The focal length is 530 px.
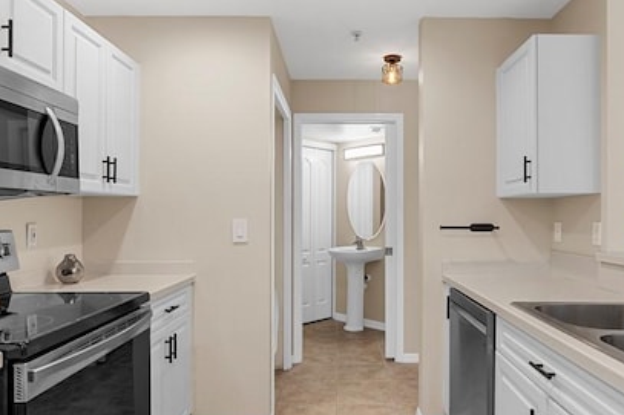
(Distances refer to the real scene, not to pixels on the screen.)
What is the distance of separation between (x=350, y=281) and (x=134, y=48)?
3.44 meters

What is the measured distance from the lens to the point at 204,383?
3.05 m

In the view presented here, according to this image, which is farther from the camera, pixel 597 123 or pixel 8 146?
pixel 597 123

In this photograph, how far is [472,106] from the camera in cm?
310

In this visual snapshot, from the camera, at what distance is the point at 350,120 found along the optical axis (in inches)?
175

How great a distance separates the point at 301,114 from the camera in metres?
4.45

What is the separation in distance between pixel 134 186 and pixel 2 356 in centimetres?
180

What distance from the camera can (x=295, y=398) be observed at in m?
3.57

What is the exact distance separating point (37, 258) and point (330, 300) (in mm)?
4291

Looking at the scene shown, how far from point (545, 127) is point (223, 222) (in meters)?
1.82

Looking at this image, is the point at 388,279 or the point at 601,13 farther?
the point at 388,279

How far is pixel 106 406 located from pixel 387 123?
330 cm

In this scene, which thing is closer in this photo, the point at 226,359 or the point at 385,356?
the point at 226,359

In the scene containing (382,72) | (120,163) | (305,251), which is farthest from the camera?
(305,251)

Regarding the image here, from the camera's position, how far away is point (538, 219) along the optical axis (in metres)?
3.04

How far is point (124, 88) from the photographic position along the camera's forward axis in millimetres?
2947

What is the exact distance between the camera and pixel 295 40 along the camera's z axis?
11.7ft

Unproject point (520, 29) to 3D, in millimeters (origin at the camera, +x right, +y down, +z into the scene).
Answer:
(1236, -1046, 3109)

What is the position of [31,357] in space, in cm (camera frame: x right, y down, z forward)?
(-71, 38, 136)

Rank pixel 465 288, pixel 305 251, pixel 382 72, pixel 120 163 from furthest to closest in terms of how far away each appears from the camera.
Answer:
1. pixel 305 251
2. pixel 382 72
3. pixel 120 163
4. pixel 465 288

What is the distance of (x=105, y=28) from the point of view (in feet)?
10.5

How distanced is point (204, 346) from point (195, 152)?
1134 millimetres

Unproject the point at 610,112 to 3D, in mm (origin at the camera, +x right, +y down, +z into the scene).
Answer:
(1418, -449, 2442)
